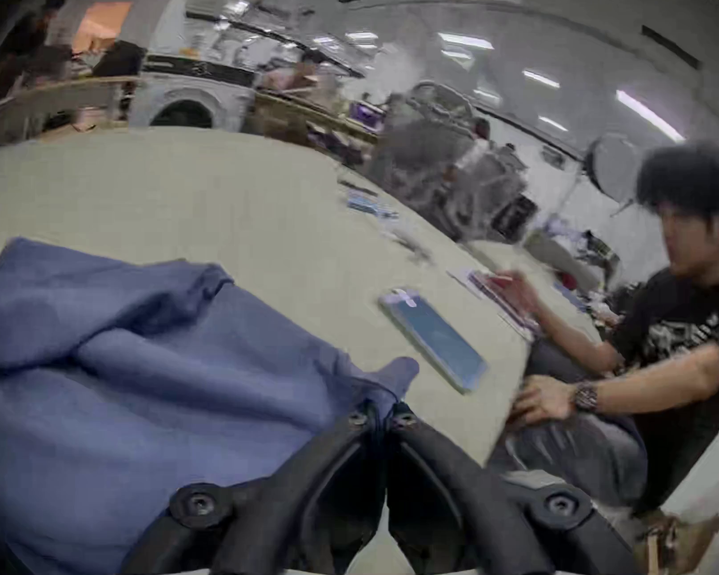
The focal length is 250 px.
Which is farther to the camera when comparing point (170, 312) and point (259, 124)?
point (259, 124)

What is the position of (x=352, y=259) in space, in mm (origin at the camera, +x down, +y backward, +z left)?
(-38, -346, 10)

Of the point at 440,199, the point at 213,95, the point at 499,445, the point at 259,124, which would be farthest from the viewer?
the point at 440,199

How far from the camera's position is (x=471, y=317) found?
1.220 ft

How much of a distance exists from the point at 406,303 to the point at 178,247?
266mm

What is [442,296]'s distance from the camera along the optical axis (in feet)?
1.248

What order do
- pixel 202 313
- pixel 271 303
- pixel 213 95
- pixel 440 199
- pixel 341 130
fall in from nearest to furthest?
pixel 202 313
pixel 271 303
pixel 213 95
pixel 341 130
pixel 440 199

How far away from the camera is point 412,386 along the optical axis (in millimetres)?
214

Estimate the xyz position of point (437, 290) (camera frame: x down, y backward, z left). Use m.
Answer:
(0.005, -0.387, -0.122)

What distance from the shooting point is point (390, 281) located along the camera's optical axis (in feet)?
1.134

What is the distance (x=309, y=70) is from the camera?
155.5 cm

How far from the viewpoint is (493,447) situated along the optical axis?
18.6cm

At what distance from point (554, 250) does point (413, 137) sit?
2609mm

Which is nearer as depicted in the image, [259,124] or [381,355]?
[381,355]

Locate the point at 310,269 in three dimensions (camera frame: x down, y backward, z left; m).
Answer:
(-0.020, -0.287, 0.056)

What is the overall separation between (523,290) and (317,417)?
0.534 metres

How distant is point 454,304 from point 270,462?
341 millimetres

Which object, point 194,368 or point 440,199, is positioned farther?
point 440,199

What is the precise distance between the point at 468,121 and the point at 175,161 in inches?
50.68

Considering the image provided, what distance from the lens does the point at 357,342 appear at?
230 mm

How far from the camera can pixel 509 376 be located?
0.946 feet

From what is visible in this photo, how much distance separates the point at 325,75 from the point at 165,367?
161.9 centimetres

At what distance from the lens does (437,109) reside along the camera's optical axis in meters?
0.995
